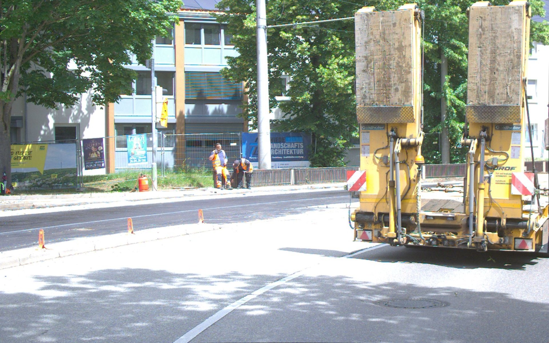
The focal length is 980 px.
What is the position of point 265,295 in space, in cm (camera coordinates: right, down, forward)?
(-8, 136, 1052)

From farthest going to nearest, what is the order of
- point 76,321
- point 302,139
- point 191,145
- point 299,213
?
point 191,145 → point 302,139 → point 299,213 → point 76,321

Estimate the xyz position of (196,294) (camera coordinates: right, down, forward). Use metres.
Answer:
(-0.81, 1.34, 10.47)

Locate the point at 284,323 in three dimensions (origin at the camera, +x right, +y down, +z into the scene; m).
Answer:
(0.11, 1.41, 8.89)

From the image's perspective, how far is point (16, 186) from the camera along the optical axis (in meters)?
31.5

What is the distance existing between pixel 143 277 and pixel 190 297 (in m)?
1.84

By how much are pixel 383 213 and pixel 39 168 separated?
87.6 feet

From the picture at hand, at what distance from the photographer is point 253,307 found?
9.63m

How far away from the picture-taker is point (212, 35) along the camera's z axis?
50.1 m

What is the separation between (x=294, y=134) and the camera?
139 ft

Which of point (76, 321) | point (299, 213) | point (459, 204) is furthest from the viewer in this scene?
point (299, 213)

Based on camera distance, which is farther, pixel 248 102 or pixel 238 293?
pixel 248 102

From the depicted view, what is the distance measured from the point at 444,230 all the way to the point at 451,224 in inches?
5.7

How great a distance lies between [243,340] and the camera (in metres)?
7.99

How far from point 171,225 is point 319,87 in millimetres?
24871

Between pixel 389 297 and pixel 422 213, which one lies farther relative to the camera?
pixel 422 213

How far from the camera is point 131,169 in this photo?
48694mm

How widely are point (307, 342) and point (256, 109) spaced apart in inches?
1448

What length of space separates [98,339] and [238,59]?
113ft

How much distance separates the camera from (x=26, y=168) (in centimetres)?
3759

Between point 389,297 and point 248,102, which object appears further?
point 248,102

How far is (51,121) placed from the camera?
47.6 meters

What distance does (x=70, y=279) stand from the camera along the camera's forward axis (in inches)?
456
